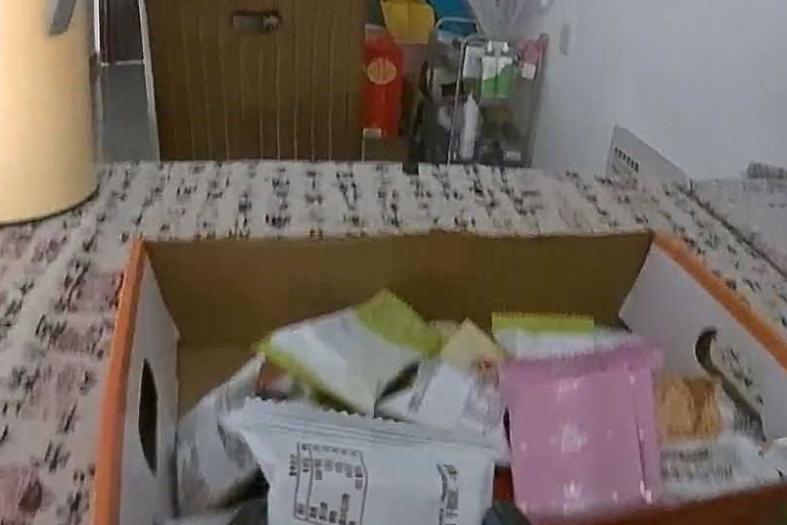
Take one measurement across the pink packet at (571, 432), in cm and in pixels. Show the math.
Physical span ≈ 6.1 cm
Endpoints: (510, 440), (655, 423)
Span in the image = √((655 - 510)² + (440 - 423)²) = 146 px
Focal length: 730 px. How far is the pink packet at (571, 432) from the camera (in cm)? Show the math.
Distance = focal length · physical span / span in the image = 730 · 6.1 / 146 = 30.5 cm
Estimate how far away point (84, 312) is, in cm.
44.4
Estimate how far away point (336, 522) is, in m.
0.138
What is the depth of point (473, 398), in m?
0.322
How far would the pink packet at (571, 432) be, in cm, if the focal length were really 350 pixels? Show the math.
Distance = focal length · physical span / span in the image = 350 · 6.1 / 146 = 14.6 cm
